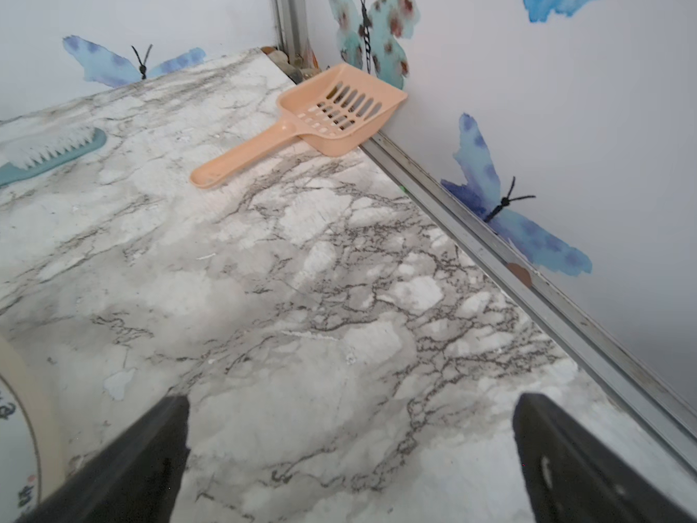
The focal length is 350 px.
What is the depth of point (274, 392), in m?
0.181
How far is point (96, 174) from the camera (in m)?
0.290
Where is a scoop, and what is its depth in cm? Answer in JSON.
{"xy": [336, 110], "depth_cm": 34.1}
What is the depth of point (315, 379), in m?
0.185
